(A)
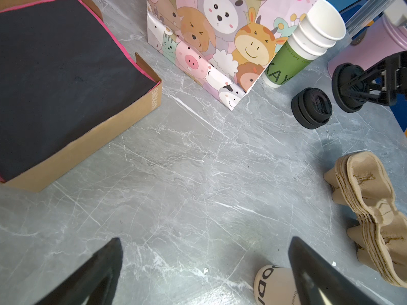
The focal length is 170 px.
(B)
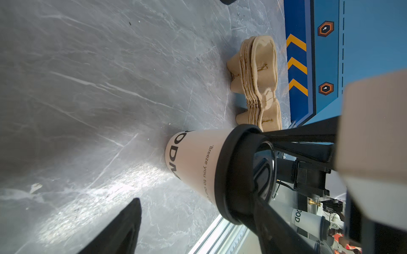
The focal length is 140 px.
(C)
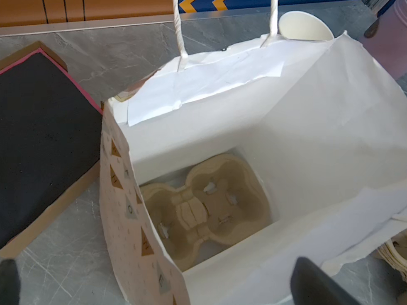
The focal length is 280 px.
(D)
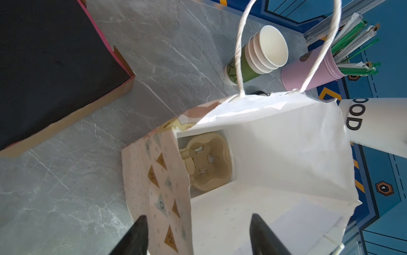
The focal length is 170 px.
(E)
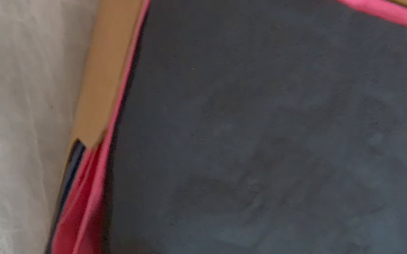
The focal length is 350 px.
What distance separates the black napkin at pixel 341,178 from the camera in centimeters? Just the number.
13.5
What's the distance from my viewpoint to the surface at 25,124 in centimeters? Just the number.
10.9
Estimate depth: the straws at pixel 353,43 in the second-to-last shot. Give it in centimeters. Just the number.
47.7
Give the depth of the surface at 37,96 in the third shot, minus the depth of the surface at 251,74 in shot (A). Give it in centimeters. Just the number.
10.6
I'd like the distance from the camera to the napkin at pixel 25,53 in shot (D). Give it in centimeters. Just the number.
24.4
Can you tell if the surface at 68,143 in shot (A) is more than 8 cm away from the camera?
yes
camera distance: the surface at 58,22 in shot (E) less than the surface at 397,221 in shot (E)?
yes
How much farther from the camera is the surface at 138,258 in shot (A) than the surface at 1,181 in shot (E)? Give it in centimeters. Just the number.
12.3
